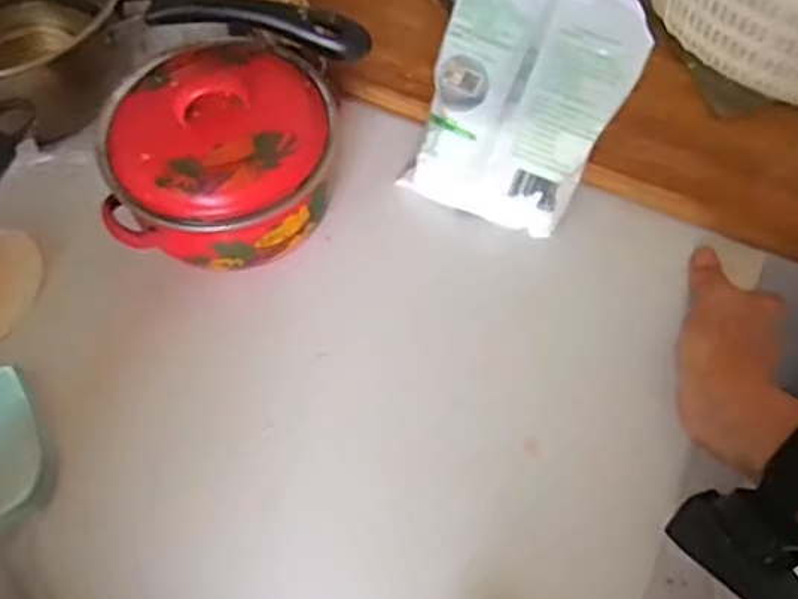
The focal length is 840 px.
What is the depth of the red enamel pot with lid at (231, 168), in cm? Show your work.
Opposite edges: (98, 150), (334, 150)
Physical size: about 14.2 cm
Size in the image = 334 - 98 = 236 px
Distance from the camera = focal length * physical size / size in the image = 840 * 14.2 / 236 = 50.5 cm
